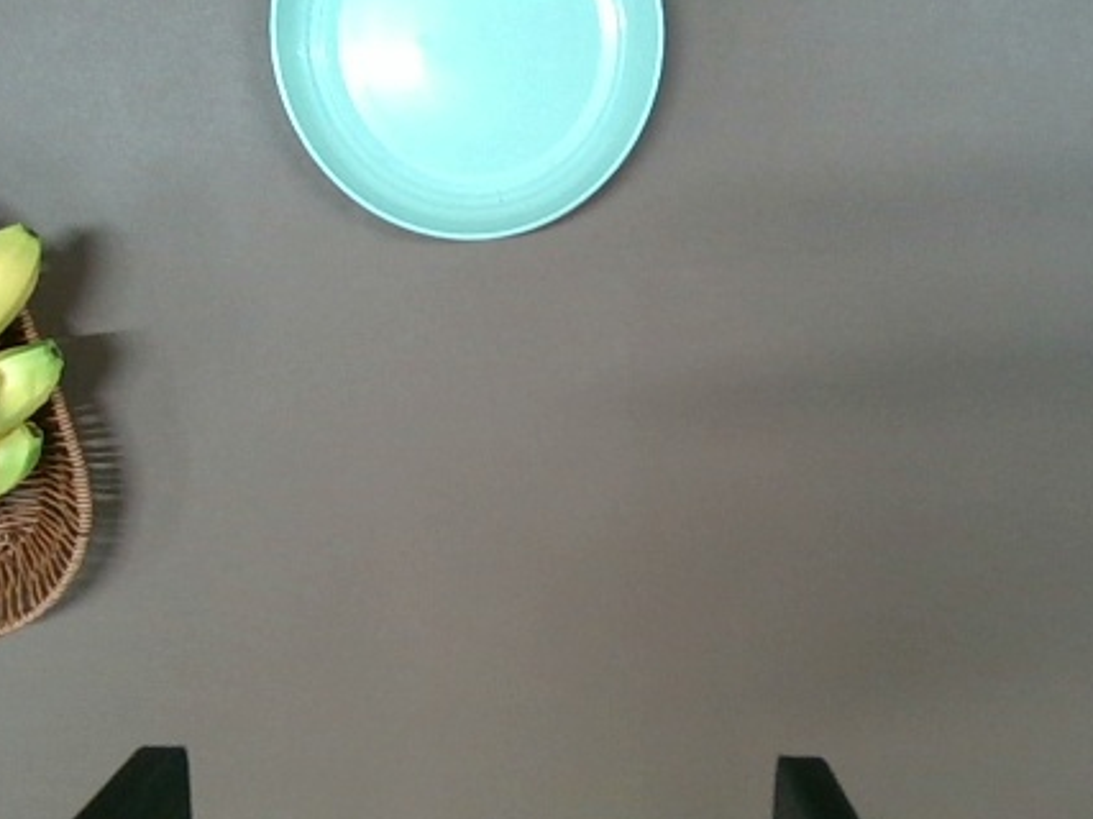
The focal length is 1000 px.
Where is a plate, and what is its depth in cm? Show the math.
Pixel: (467, 3)
Edges: (272, 30), (661, 30)
Size in pixels = 661 - 272 = 389 px
Physical size ≈ 19.8 cm
Depth = focal length * physical size / size in pixels = 1000 * 19.8 / 389 = 50.9 cm
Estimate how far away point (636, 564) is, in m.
0.612
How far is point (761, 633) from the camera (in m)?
0.627
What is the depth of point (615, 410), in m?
0.583
